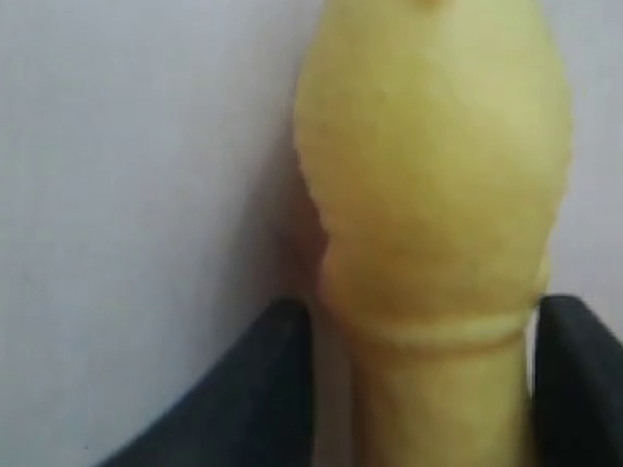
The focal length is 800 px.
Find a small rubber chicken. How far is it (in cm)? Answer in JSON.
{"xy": [431, 117], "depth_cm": 9.1}
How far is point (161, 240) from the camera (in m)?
0.126
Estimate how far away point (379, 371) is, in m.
0.101
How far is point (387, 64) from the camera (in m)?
0.095
